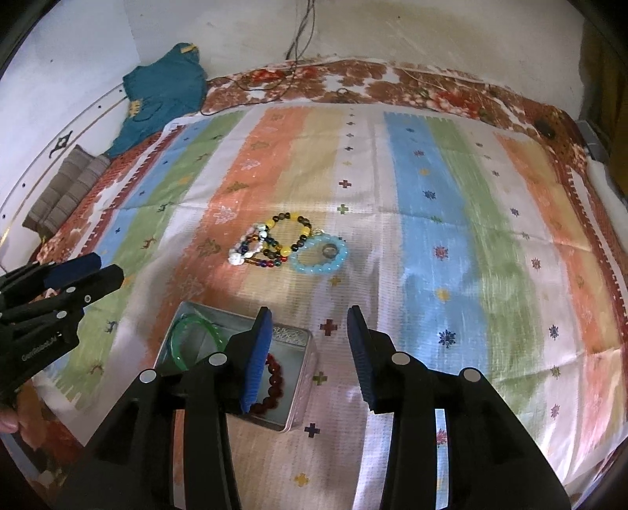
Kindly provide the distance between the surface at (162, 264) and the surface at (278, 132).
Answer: Around 38 centimetres.
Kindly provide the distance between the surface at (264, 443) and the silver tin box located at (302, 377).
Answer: Around 10 centimetres.
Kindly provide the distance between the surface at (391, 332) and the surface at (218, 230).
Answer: Around 29 centimetres.
